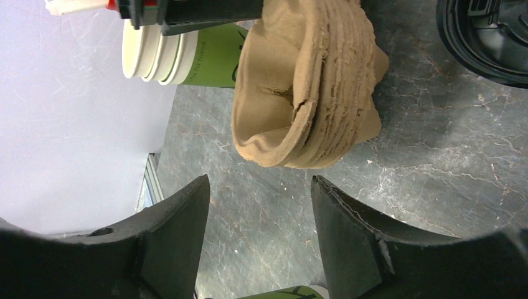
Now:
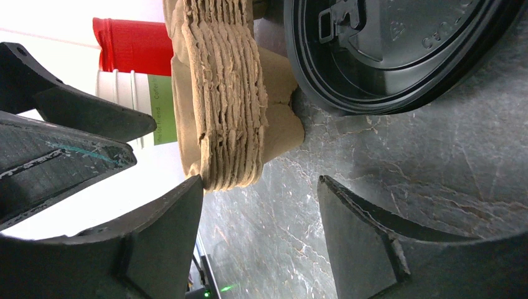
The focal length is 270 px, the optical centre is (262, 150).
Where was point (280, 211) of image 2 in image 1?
[318, 174]
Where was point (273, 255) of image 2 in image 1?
[294, 216]
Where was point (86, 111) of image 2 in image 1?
hidden
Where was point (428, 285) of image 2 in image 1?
on the gripper
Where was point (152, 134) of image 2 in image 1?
[188, 70]
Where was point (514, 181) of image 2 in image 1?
out of view
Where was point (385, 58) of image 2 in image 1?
out of view
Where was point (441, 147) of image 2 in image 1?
out of view
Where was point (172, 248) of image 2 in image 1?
on the gripper
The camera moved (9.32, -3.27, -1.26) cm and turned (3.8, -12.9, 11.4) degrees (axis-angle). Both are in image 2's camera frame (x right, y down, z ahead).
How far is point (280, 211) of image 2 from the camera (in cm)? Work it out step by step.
Same point in image 1: (318, 174)
Lens distortion: small
Without the rotation = (318, 174) rotated by (-3.8, 12.9, -11.4) degrees = (392, 176)
Parallax in x = 392 - 280 = 112 px
Pixels from centre = 392 - 262 = 130 px
Depth = (focal length * move right - pixels from centre * move ahead) / parallax = (270 * 9.32 - 130 * (-1.26)) / 112 = (2516.4 - (-163.8)) / 112 = 2680.2 / 112 = 23.9 cm
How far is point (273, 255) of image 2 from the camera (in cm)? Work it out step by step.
Same point in image 1: (294, 216)
Lens distortion: small
Without the rotation = (294, 216) rotated by (-3.8, 12.9, -11.4) degrees = (375, 225)
Parallax in x = 375 - 273 = 102 px
Pixels from centre = 375 - 262 = 113 px
Depth = (focal length * move right - pixels from centre * move ahead) / parallax = (270 * 9.32 - 113 * (-1.26)) / 102 = (2516.4 - (-142.38)) / 102 = 2658.78 / 102 = 26.1 cm
